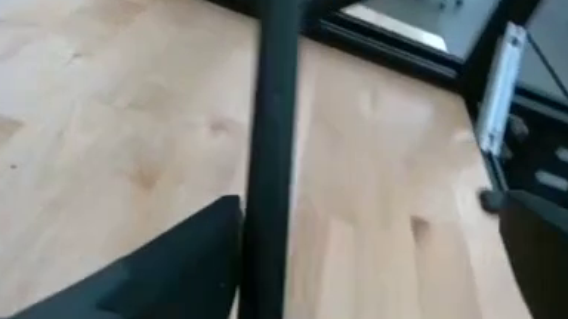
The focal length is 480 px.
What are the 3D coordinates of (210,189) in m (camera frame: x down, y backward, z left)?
(0.020, -0.333, 0.049)

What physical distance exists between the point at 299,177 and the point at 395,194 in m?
0.084

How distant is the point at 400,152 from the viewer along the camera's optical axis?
0.438 m

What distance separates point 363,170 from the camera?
1.317ft

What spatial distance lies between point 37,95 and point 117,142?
7.0 cm

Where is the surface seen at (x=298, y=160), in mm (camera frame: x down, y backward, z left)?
(0, -385, -12)

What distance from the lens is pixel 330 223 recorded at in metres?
0.343

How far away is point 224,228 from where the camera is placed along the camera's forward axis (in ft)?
0.303

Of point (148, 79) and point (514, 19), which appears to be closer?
point (148, 79)

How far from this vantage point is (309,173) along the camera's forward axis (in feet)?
1.236

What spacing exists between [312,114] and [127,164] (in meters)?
0.178

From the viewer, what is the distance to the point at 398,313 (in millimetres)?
301

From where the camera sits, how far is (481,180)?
44.8cm

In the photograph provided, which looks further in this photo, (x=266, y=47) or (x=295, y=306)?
(x=295, y=306)

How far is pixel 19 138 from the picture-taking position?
0.317 metres

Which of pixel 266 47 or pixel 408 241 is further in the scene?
pixel 408 241

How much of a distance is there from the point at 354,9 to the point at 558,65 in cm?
342.3

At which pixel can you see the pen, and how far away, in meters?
[269,149], 0.097 meters
